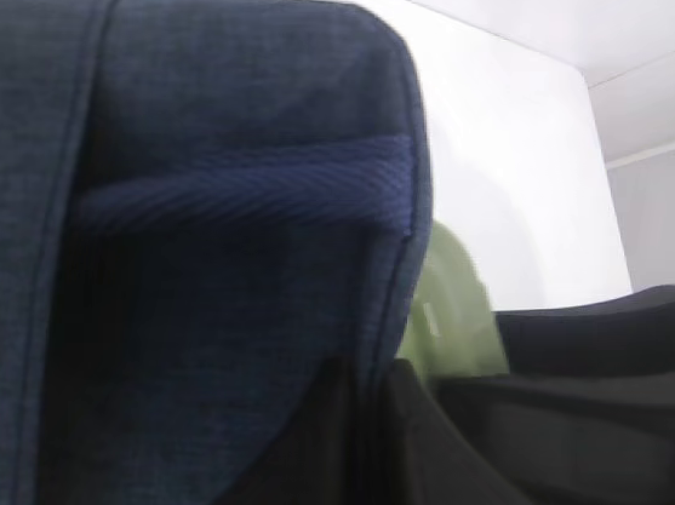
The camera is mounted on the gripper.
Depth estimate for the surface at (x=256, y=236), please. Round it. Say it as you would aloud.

Twelve centimetres

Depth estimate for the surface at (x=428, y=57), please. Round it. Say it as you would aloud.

Fifty-six centimetres

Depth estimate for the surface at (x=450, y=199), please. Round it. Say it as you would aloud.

Fifty-four centimetres

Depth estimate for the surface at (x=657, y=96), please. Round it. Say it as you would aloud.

Eighty-nine centimetres

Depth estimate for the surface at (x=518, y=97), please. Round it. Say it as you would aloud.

Sixty-seven centimetres

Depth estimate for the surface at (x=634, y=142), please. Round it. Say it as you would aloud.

One hundred nine centimetres

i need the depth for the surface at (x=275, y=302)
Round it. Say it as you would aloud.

Twelve centimetres

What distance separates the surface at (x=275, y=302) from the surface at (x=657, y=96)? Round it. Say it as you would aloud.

Ninety-five centimetres

